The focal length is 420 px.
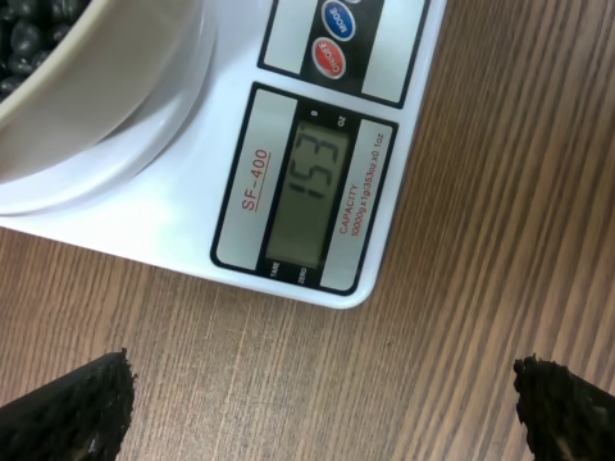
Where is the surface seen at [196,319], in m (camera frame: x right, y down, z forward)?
(-0.046, 0.037, 0.178)

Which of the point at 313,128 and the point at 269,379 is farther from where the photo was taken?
the point at 269,379

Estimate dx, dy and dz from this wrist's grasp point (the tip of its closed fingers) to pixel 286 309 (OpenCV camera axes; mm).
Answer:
(-14, -1, 80)

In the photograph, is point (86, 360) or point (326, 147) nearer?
point (326, 147)

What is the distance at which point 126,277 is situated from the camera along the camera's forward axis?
0.179m

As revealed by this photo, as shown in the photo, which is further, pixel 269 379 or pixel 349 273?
pixel 269 379

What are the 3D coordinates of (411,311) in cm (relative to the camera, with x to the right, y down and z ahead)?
(4.4, 3.4, 17.1)

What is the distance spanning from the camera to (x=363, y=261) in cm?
15.6

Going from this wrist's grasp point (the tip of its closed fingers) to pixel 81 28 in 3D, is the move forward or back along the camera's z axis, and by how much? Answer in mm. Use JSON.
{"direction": "back", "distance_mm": 24}

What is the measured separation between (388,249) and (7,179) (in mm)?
127

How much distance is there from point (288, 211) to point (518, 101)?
0.344 ft

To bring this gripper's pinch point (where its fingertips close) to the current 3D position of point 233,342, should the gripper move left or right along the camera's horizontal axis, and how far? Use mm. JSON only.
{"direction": "left", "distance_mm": 36}

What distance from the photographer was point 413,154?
6.65 inches

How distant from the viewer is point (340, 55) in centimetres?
15.2

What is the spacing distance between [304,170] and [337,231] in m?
0.025

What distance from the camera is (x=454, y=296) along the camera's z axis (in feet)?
0.558

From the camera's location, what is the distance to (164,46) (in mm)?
102

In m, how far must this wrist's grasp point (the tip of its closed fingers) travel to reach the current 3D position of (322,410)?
0.091

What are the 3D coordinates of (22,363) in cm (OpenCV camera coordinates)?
(-12.1, 5.6, 18.3)

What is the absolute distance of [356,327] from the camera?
17.3 centimetres

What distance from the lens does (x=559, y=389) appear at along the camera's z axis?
81 millimetres

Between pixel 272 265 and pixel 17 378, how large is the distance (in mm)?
125

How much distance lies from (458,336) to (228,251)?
10.0 cm

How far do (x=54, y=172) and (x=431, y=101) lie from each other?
14.2 centimetres

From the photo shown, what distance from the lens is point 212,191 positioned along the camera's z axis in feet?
0.501
